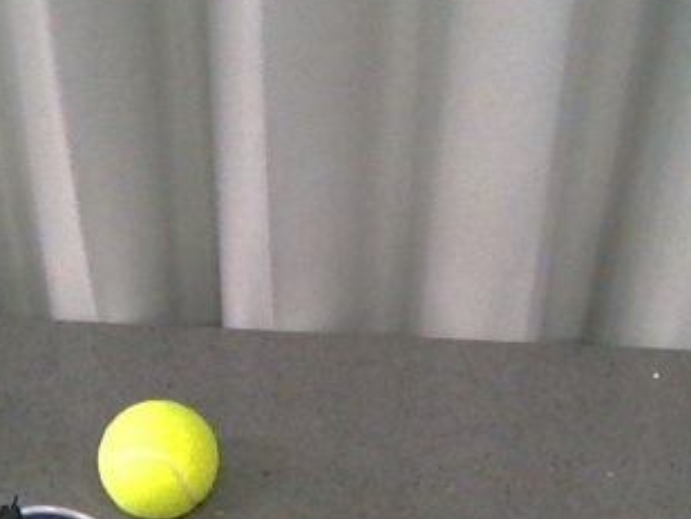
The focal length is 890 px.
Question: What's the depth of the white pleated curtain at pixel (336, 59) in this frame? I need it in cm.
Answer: The depth of the white pleated curtain at pixel (336, 59) is 62.4 centimetres.

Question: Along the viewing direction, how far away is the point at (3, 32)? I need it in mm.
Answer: The range from the camera to the point at (3, 32) is 620 millimetres.

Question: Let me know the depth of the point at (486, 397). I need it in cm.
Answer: The camera is separated from the point at (486, 397) by 62.9 centimetres.

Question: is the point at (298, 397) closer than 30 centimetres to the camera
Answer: No.

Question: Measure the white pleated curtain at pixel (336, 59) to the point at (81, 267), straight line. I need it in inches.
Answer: A straight line from the white pleated curtain at pixel (336, 59) to the point at (81, 267) would be 9.9 inches long.

